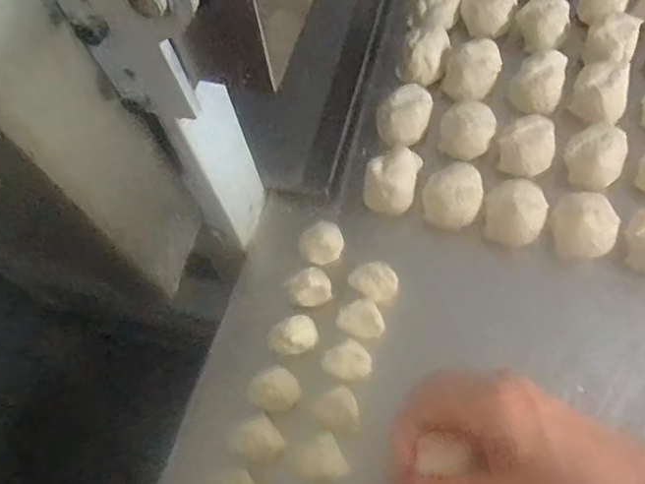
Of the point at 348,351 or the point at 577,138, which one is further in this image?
the point at 577,138

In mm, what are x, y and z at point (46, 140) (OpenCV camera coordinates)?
(-126, -46, 265)

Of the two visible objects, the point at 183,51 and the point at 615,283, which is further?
the point at 615,283

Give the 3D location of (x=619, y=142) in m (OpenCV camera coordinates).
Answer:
(0.243, -0.082, 0.477)

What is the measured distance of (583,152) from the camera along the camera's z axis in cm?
47.8

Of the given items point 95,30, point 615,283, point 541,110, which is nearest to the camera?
point 95,30

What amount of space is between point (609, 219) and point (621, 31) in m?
0.181

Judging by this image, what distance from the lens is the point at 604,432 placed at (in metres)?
0.286

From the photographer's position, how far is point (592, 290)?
46.3cm

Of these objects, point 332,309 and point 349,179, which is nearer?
point 332,309

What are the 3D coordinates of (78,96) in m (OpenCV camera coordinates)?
(-0.117, -0.070, 0.280)

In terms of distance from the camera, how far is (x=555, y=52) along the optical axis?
1.658 ft

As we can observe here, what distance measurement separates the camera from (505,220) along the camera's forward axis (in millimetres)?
467

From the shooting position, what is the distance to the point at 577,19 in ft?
1.870

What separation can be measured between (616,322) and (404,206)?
0.189m

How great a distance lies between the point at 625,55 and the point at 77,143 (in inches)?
18.30

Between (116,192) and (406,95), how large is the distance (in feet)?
0.923

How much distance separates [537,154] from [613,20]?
14.9 cm

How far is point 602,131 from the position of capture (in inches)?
18.68

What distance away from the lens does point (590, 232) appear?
1.480 feet

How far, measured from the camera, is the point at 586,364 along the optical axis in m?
0.441

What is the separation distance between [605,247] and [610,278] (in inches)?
1.34

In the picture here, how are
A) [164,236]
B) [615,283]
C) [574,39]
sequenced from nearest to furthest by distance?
1. [164,236]
2. [615,283]
3. [574,39]
